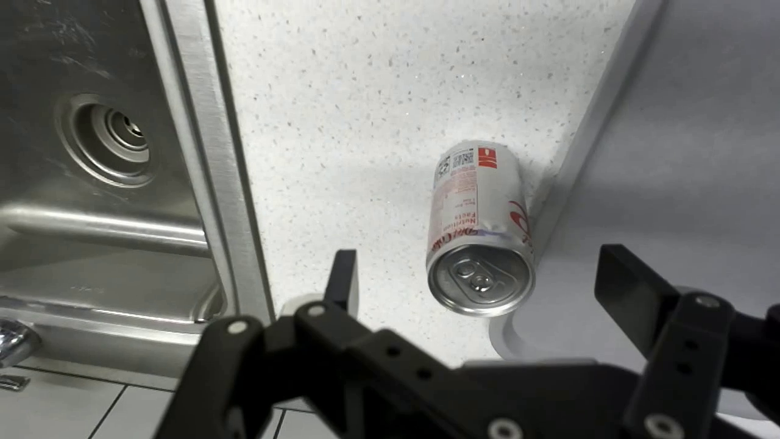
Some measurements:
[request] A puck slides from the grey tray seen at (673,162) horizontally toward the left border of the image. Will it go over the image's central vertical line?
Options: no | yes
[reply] yes
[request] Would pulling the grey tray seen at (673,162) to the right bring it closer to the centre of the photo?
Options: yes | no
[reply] no
